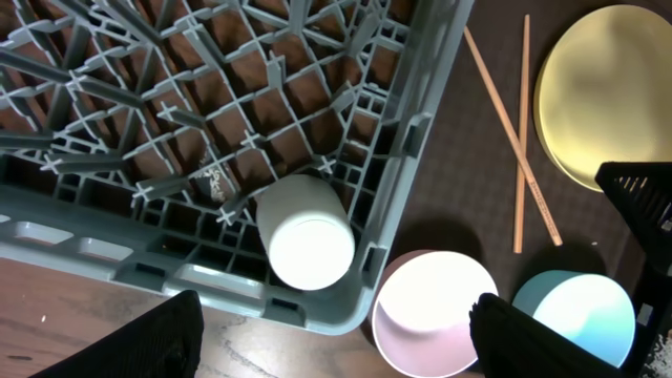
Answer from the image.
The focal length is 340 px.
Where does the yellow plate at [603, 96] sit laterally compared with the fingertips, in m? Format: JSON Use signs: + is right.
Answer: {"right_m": 0.278}
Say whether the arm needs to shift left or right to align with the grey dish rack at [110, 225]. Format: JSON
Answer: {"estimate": "left"}
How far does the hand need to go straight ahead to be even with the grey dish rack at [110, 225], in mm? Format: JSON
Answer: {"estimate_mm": 152}
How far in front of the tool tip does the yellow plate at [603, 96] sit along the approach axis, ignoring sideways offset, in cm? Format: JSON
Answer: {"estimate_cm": 29.2}
